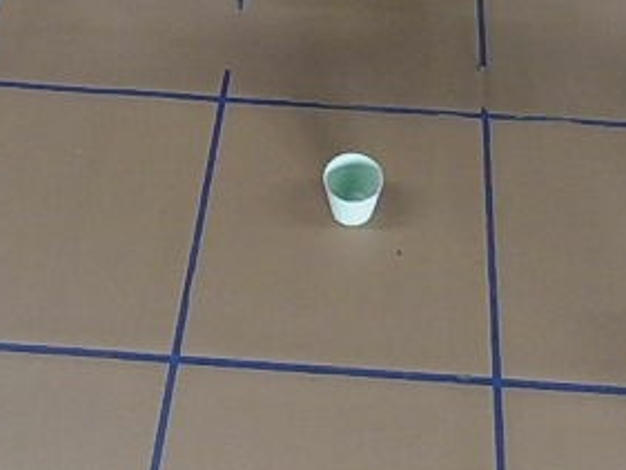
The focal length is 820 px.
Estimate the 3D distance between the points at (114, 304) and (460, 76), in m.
0.611
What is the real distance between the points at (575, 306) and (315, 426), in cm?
36.7
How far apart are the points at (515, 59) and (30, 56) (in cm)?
76.9
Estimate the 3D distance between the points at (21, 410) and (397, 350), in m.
0.460
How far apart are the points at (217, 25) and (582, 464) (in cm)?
83.0
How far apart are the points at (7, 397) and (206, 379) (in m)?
0.240
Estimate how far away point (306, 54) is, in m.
1.305
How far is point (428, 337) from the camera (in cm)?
103.7
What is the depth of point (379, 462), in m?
0.954
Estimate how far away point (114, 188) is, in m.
1.162
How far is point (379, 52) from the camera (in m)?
1.310
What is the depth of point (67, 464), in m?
0.951
